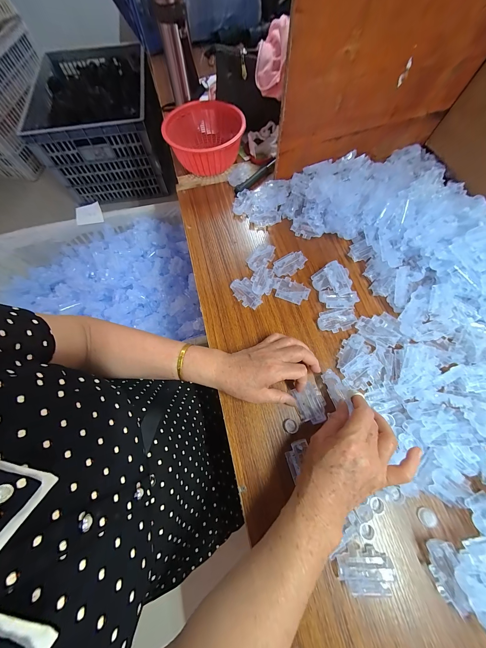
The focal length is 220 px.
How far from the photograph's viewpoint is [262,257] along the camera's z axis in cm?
45.5

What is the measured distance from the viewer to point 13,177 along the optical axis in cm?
160.5

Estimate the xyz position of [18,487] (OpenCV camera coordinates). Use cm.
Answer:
(-14.2, 10.4, 13.9)

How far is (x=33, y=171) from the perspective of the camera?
1.554m

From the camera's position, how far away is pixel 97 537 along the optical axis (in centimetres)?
17.7

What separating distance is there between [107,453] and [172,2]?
2.723ft

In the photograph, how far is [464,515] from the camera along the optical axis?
30.9 cm

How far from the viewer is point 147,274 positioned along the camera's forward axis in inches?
31.61

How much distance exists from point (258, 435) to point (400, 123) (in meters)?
0.721

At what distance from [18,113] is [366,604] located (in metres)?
2.693

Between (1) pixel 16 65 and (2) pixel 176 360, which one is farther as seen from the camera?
(1) pixel 16 65

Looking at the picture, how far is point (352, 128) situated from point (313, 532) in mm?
707

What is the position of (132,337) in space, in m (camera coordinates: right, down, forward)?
(-0.165, 0.020, 0.327)

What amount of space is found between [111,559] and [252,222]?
0.544 meters

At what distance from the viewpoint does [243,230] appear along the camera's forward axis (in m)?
0.493

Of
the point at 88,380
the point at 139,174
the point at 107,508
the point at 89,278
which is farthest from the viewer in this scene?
the point at 139,174

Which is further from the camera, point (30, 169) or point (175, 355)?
point (30, 169)

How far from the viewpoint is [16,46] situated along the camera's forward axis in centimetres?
143.0

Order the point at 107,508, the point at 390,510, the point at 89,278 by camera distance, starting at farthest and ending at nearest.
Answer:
the point at 89,278 → the point at 390,510 → the point at 107,508

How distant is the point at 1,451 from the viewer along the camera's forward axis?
153 mm

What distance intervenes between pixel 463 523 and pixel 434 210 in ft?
1.635

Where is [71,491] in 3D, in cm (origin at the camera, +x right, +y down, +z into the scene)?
(-13.7, 13.4, 17.6)
